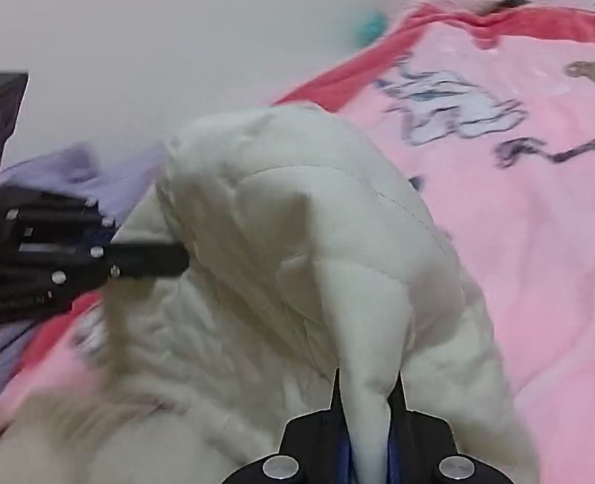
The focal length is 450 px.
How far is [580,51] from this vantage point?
27.57 inches

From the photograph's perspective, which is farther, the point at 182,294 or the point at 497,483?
the point at 182,294

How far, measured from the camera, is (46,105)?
0.741 meters

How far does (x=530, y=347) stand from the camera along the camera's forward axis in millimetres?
293

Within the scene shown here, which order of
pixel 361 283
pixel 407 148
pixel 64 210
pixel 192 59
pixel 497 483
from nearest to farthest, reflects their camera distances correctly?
pixel 497 483, pixel 361 283, pixel 64 210, pixel 407 148, pixel 192 59

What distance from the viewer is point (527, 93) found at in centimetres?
62.0

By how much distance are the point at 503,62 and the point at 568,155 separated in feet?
1.262

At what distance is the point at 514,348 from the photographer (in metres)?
0.299

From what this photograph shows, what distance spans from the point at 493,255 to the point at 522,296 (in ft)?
0.186

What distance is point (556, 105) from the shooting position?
56.4 centimetres

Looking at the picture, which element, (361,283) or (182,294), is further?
(182,294)

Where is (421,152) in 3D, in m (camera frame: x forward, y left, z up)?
(0.561, -0.158, 0.118)

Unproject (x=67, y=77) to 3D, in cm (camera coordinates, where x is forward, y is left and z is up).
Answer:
(75.4, 45.9, 32.5)

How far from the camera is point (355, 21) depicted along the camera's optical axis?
1235 millimetres

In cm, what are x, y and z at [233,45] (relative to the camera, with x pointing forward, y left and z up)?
(99.4, 16.5, 46.9)

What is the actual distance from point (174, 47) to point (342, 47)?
542 mm

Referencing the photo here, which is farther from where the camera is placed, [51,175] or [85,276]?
[51,175]

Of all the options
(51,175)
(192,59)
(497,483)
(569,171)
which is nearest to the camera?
(497,483)

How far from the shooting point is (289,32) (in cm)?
109.7

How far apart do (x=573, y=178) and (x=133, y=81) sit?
0.825m

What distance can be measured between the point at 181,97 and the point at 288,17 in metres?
0.377

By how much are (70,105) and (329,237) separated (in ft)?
2.751

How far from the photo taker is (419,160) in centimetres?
54.4
